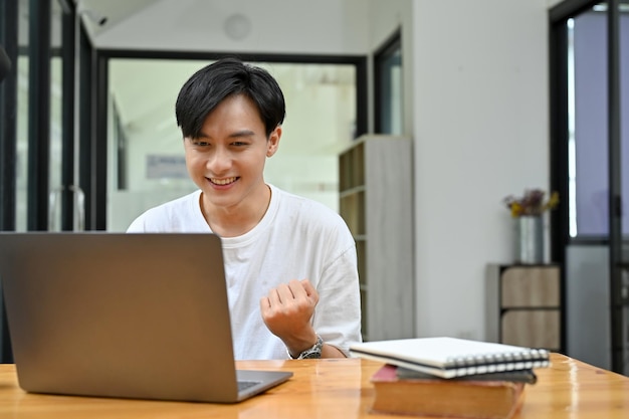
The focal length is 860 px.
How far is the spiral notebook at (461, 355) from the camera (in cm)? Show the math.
Opposite edges: (351, 355), (549, 355)
Actual span ≈ 22.7 cm
Apparent span = 549 - 351 = 198 px
Depth = focal length × actual span / apparent span = 860 × 22.7 / 198 = 98.6 cm
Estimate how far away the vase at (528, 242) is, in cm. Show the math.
Opposite edges: (528, 215), (528, 263)
Actual span ≈ 28.1 cm
Apparent span = 263 - 215 = 48 px
Depth = focal length × actual span / apparent span = 860 × 28.1 / 48 = 503.5 cm
